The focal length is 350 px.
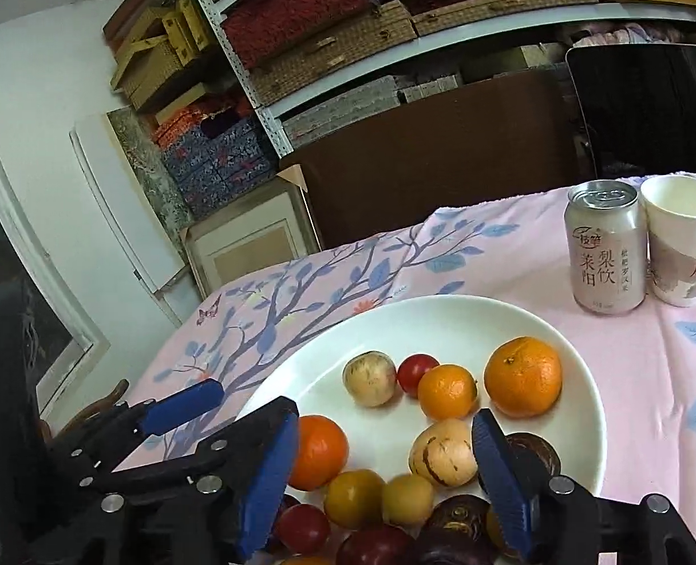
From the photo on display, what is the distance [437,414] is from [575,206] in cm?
17.0

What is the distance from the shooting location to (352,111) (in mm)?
1020

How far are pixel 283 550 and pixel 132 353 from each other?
4.316 feet

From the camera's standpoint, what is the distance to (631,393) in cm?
15.5

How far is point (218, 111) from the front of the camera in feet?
4.461

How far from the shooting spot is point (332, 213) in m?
1.143

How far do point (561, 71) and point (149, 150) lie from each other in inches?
62.36

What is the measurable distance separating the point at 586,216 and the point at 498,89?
31.38 inches

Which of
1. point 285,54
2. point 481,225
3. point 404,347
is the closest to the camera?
point 404,347

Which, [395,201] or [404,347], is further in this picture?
[395,201]

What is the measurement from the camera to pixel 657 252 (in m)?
0.177

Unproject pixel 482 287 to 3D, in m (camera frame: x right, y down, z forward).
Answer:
(0.124, 0.003, 0.309)

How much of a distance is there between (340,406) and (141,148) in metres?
1.563

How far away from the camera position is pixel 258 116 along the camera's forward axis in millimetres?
1083

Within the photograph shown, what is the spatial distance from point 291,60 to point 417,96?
1.317 feet

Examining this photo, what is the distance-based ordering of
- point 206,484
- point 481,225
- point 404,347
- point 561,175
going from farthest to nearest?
point 561,175 → point 481,225 → point 404,347 → point 206,484

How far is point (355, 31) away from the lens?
2.699ft

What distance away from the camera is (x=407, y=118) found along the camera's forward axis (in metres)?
0.924

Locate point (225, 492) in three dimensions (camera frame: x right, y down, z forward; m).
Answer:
(-0.031, 0.050, 0.071)

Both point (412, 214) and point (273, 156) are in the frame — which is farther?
point (273, 156)

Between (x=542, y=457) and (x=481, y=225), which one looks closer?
(x=542, y=457)

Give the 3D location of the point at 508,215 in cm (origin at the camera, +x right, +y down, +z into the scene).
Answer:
(19.1, -8.5, 39.1)

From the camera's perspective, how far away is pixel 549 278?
27.8 cm
